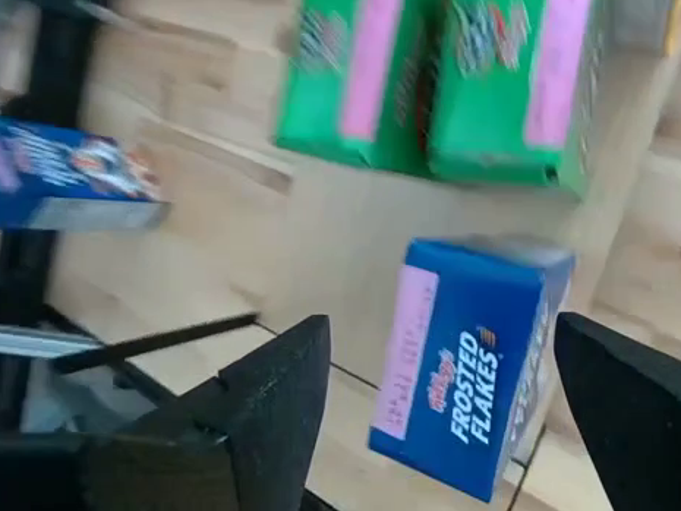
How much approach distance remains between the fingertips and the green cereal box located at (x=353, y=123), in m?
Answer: 0.061 m
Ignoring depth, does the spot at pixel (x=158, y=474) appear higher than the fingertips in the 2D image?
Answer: No
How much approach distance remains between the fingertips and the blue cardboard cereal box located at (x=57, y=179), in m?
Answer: 0.245 m
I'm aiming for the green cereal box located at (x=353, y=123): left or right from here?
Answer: Left
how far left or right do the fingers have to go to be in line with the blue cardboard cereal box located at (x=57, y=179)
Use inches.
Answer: 10.4 in left
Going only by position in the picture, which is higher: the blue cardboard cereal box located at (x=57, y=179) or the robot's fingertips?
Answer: The blue cardboard cereal box located at (x=57, y=179)
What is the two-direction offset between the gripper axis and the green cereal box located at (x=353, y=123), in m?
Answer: 0.026 m left / 0.040 m up
